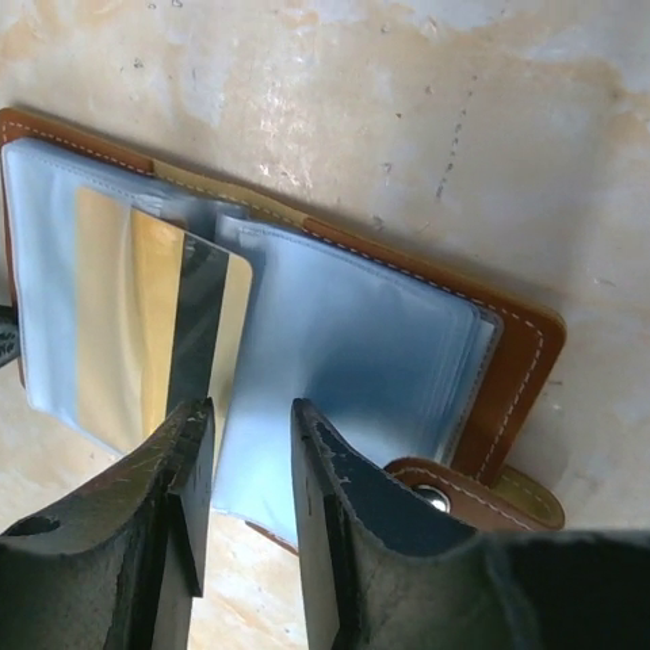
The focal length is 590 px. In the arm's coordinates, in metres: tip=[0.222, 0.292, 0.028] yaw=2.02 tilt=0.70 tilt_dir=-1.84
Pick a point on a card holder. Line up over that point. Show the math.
Card holder: pixel (505, 332)
Spot straight below the gripper: (254, 404)
Offset right in the picture ~ 0.055 m
Offset up in the picture ~ 0.031 m
Picture right, in the arm's axes = (cos(yaw), sin(yaw)) = (cos(2.02), sin(2.02)) = (-0.434, 0.901)
Picture up, in the arm's axes = (-sin(yaw), cos(yaw)) = (-0.901, -0.434)
Move = offset right * picture right + offset up * picture up = 0.055 * (-0.434, 0.901) + 0.031 * (-0.901, -0.434) = (-0.052, 0.036) m
New position = tip + move = (0.222, 0.292) + (-0.052, 0.036) = (0.170, 0.328) m
Length of the move = sqrt((-0.052)**2 + 0.036**2) = 0.063 m
Lined up before the move (within 0.02 m)? 0.063 >= 0.02, so no
